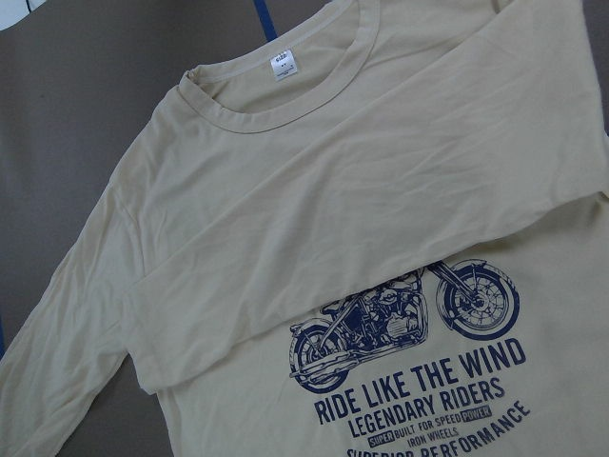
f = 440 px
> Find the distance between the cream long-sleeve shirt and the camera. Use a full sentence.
The camera is separated from the cream long-sleeve shirt by 33.6 centimetres.
